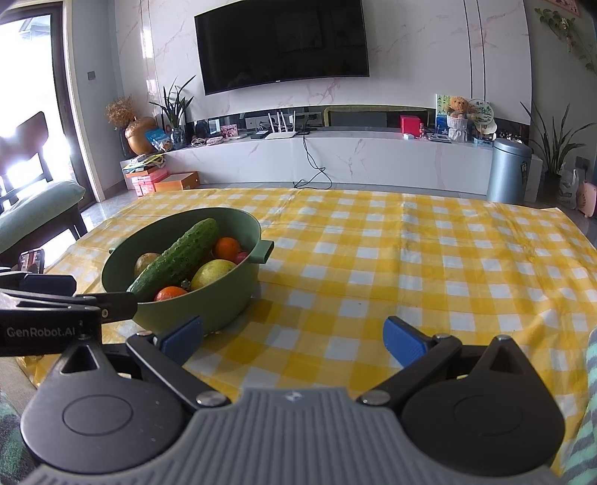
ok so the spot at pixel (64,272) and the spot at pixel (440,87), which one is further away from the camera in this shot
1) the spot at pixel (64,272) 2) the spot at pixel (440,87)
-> 2)
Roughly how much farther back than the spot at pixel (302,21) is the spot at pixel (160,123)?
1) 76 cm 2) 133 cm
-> 1)
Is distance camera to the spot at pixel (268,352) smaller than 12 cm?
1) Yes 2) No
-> 2)
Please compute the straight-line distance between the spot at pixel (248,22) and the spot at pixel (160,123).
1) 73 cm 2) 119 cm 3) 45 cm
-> 2)
